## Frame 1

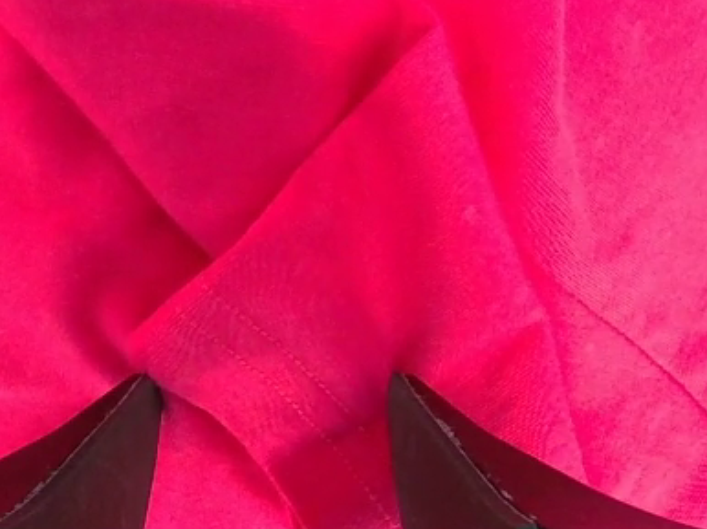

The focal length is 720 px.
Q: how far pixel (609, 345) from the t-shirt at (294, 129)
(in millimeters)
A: 82 mm
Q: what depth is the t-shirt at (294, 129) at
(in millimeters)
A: 138 mm
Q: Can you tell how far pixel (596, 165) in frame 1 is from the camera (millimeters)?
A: 152 mm
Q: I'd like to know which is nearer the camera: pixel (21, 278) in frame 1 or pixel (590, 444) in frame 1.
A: Pixel (21, 278) in frame 1
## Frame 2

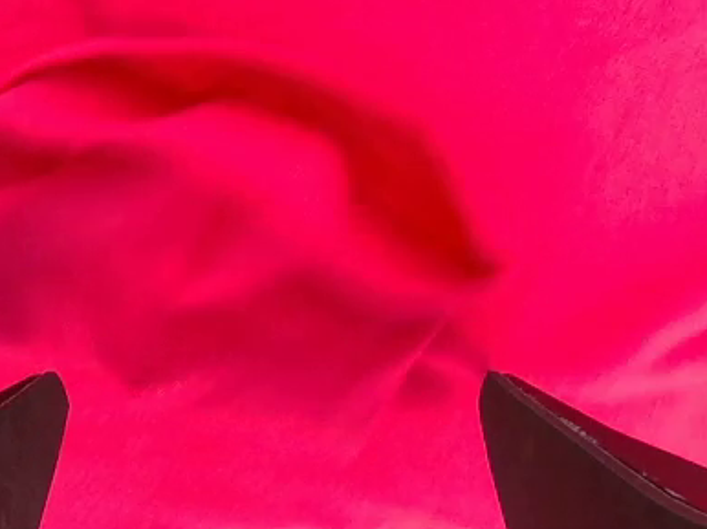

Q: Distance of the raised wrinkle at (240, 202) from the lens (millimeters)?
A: 156 mm
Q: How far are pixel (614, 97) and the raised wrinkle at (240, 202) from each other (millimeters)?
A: 83 mm
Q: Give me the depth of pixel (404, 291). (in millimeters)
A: 164 mm
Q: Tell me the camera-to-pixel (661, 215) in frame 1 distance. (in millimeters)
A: 157 mm
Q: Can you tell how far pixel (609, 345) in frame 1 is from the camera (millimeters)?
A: 161 mm
